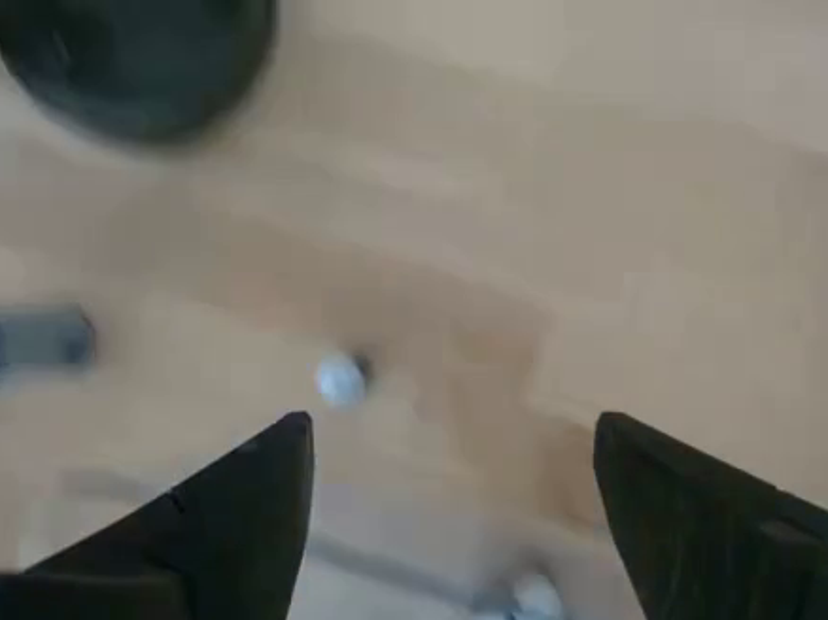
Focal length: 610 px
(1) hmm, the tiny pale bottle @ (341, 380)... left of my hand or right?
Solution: I'm going with left.
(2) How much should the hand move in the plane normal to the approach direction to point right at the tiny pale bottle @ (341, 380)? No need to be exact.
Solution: Go 0.04 m left and 0.05 m down.
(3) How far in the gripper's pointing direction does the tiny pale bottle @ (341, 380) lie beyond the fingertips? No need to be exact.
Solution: It's 0.14 m.
